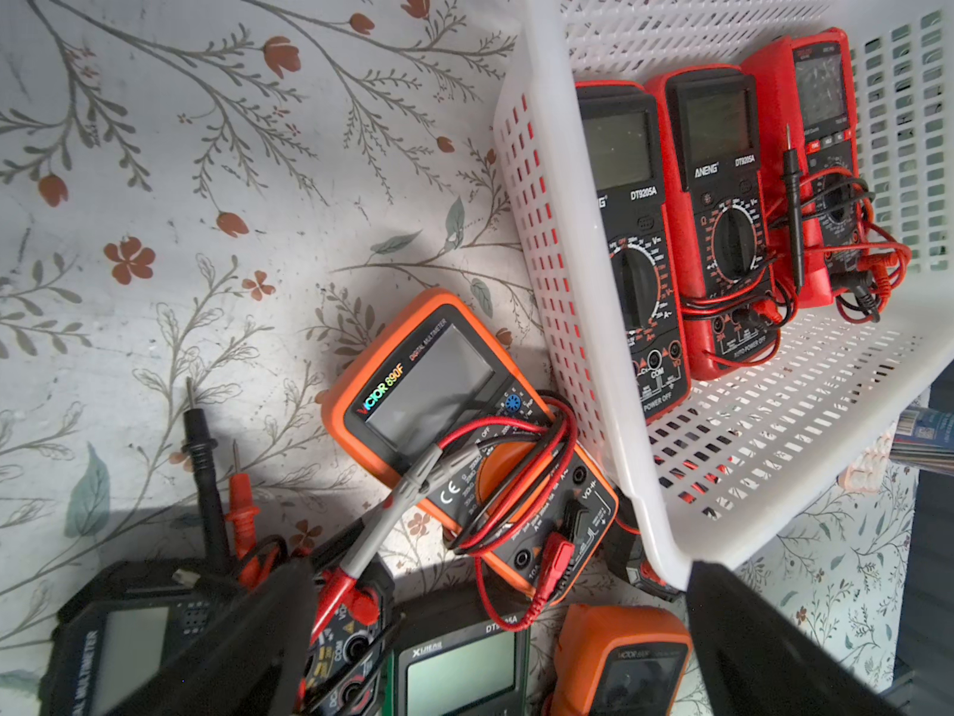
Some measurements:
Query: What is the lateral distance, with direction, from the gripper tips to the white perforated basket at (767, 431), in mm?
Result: Right by 164 mm
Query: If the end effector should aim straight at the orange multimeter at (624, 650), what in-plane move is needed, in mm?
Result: Right by 79 mm, down by 172 mm
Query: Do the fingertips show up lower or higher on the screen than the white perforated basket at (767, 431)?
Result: Lower
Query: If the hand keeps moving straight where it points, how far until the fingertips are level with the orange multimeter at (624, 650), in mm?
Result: About 81 mm
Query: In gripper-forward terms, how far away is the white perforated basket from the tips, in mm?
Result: About 134 mm
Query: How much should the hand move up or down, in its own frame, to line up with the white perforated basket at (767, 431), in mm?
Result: Down by 58 mm
